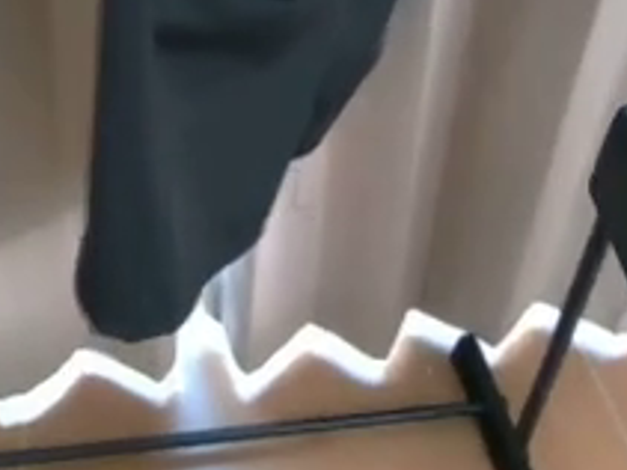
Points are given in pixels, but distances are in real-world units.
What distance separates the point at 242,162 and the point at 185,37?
0.137 meters

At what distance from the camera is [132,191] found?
1.918 ft

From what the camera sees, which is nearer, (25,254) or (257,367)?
(25,254)

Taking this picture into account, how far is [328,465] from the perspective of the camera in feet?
4.393

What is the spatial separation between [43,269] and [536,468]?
70.6 centimetres

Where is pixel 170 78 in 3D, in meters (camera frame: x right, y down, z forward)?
(-0.089, -0.097, 0.591)

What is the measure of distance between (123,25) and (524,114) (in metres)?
0.741

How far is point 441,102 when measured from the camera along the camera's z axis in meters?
1.138

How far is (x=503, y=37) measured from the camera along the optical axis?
44.48 inches

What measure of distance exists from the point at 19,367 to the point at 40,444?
10.9 centimetres

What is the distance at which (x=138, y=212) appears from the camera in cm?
59.2

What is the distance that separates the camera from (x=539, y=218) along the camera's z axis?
1294mm

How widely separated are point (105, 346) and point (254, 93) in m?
0.758

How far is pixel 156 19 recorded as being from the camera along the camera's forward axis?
558 mm

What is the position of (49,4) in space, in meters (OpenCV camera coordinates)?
(-0.265, -0.232, 0.939)

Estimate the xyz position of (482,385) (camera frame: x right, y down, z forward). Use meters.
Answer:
(0.229, 0.207, 1.428)

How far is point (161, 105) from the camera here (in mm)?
586

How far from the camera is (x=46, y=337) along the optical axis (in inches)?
51.74

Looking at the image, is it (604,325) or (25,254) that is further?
(604,325)

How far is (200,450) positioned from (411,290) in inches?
14.50
